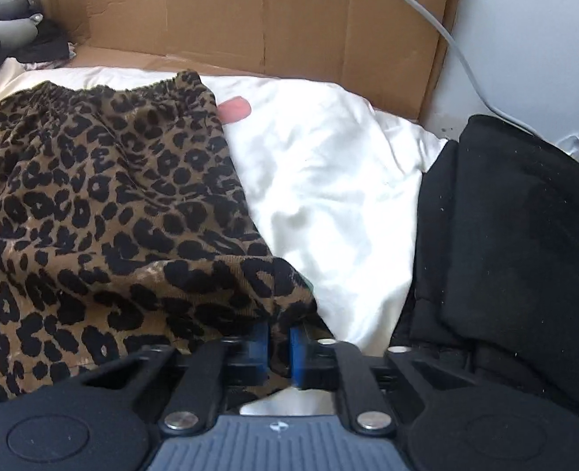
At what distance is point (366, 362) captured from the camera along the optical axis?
0.08 m

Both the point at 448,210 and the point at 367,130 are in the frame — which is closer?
the point at 448,210

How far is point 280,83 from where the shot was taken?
0.36 metres

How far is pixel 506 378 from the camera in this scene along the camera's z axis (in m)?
0.15

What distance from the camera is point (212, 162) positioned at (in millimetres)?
260

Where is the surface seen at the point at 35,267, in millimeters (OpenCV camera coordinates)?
(-148, 17, 149)

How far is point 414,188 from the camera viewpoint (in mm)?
257

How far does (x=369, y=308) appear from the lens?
19.2cm

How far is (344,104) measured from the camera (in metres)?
0.32

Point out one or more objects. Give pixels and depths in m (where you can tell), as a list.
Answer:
- white sheet [328, 169]: 0.276 m
- folded black garment [527, 235]: 0.192 m
- grey cable [438, 24]

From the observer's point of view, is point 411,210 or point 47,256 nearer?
point 47,256

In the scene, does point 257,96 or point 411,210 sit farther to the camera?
point 257,96

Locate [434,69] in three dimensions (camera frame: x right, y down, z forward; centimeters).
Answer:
(16.3, -18.8, 31.0)

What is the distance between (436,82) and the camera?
1.055 ft

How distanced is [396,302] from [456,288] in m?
0.04

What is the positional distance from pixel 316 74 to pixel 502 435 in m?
0.43

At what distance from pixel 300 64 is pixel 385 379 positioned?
41.3 cm

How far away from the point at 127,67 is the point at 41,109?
0.21m
